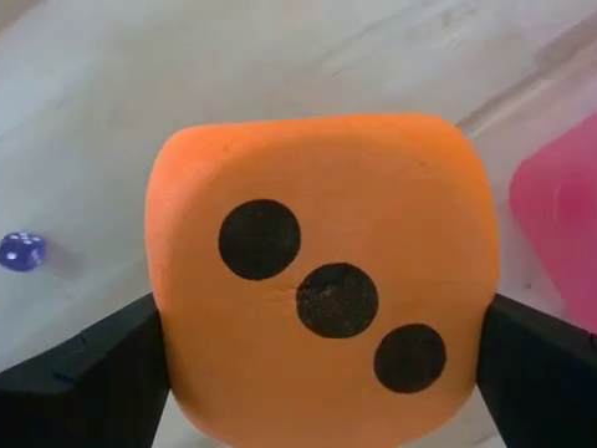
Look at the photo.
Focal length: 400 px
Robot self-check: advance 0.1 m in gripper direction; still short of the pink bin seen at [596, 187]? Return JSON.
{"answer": false}

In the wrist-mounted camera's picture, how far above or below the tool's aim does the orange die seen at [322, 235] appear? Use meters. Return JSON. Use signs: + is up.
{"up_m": 0.026}

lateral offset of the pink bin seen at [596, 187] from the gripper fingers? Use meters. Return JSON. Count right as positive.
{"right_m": 0.130}

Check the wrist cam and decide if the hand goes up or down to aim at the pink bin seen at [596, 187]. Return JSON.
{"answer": "up"}

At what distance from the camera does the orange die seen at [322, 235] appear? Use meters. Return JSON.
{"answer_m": 0.082}

